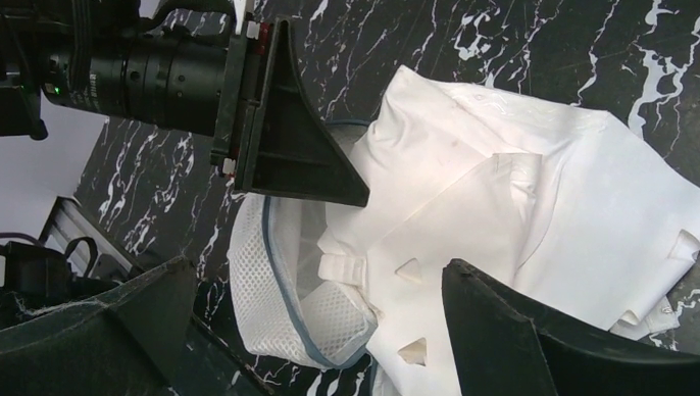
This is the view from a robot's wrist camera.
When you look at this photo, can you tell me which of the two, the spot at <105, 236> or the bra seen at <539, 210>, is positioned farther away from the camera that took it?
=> The spot at <105, 236> is more distant.
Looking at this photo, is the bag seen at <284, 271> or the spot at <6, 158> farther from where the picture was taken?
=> The spot at <6, 158> is farther.
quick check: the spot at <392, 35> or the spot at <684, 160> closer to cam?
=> Pretty sure it's the spot at <684, 160>.
